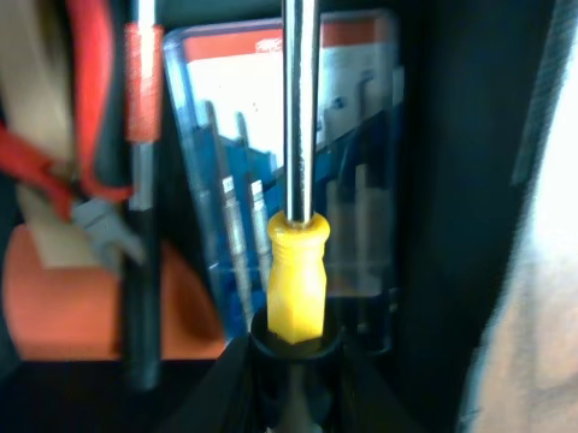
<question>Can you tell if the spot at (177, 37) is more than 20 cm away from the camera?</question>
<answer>no</answer>
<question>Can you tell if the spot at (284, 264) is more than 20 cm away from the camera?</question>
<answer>no</answer>
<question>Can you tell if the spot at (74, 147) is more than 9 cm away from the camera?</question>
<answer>yes</answer>
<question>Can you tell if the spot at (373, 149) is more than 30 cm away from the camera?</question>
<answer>no</answer>
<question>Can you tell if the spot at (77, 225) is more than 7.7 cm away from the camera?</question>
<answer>yes</answer>
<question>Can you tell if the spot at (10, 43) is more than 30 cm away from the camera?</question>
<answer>no</answer>
